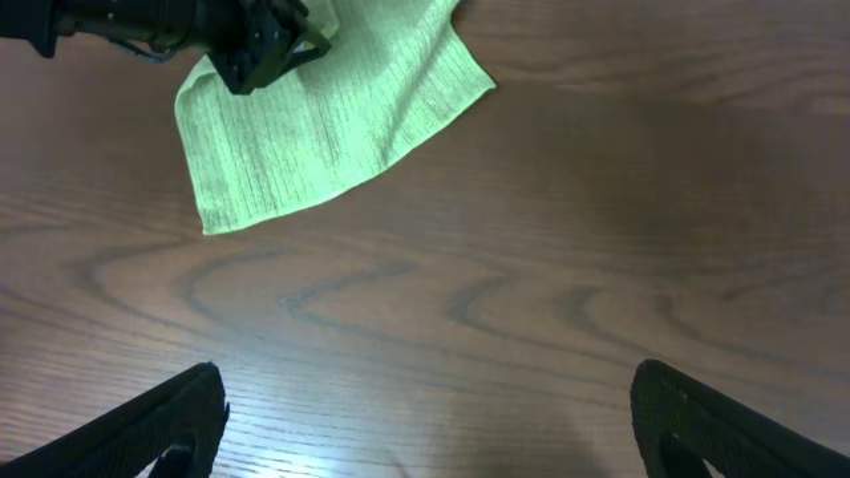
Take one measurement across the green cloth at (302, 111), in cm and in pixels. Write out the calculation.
True span ≈ 27.6 cm
Edge pixels: (188, 163), (460, 42)
Span in the image = √((460 − 188)² + (163 − 42)²) = 298 px
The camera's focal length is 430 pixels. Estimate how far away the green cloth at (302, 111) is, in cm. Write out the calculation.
Depth = focal length × true span ÷ span in the image = 430 × 27.6 ÷ 298 = 39.8 cm
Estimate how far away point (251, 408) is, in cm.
35.1
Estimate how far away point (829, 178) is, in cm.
37.0
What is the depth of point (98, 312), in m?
0.371
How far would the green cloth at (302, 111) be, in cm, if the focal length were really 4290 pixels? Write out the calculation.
Depth = focal length × true span ÷ span in the image = 4290 × 27.6 ÷ 298 = 397.3 cm
